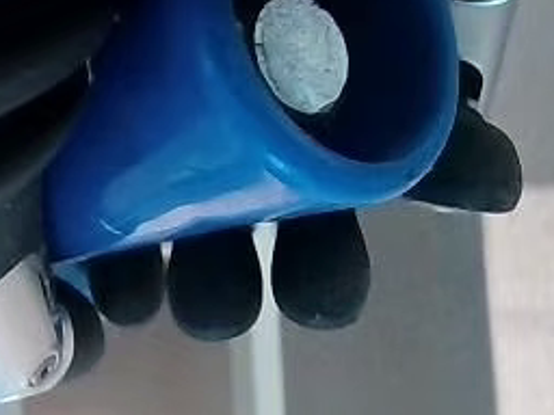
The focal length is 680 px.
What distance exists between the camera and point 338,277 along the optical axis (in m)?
0.125

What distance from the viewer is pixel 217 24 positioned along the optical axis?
0.062 meters

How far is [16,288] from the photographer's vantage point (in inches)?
3.40

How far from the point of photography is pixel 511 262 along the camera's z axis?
1.631 feet

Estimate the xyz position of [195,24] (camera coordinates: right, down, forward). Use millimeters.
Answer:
(-7, -16, 63)

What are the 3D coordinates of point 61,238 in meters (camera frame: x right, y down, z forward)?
(-0.029, 0.004, 0.089)

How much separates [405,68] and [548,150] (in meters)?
0.445

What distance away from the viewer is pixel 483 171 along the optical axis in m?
0.131

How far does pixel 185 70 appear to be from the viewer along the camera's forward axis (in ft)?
0.209

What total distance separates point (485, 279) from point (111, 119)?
0.470m

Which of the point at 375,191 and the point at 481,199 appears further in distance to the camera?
the point at 481,199

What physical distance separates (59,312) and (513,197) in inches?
3.64

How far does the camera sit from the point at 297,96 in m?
0.074

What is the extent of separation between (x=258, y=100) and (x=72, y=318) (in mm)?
66

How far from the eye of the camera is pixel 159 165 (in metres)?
0.072

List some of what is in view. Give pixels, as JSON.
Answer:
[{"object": "blue grip", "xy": [219, 81]}]
